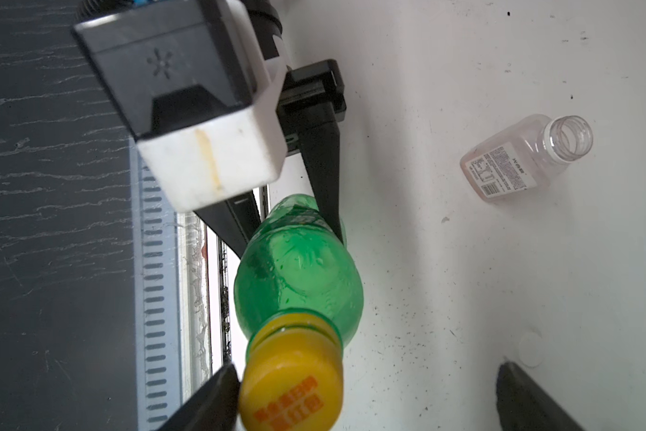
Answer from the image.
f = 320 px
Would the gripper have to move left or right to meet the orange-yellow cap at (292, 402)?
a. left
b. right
a. left

